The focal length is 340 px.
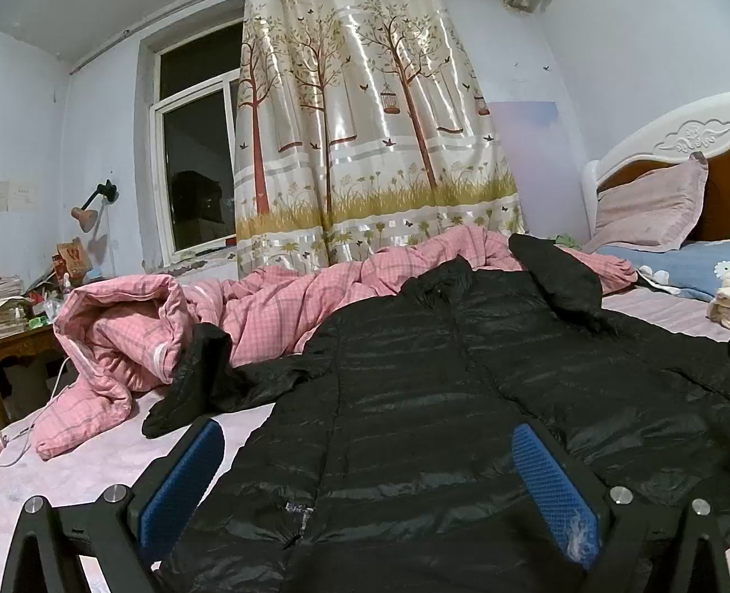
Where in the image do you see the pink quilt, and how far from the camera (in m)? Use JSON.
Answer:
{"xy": [279, 312], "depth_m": 0.716}

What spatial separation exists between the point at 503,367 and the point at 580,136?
161.6cm

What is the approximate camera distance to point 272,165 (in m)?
1.265

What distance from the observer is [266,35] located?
3.820 feet

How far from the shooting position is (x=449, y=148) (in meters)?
1.299

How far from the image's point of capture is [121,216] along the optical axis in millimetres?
1452

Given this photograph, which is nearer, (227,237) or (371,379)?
(371,379)

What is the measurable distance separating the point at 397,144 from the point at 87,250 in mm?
1727

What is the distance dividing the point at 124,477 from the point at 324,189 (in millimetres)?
1251

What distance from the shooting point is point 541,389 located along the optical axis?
30.3cm

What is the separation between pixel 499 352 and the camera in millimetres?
461

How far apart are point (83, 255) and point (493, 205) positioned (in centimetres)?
207.2

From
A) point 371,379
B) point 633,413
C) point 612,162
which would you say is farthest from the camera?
point 612,162

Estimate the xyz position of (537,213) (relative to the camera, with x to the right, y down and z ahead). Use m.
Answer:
(0.790, -0.395, 1.404)

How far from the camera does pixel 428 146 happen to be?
52.50 inches

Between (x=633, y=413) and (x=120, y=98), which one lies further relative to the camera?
(x=120, y=98)

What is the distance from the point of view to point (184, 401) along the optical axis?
0.406 metres

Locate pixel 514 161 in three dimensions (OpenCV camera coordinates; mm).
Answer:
(684, -636, 1386)
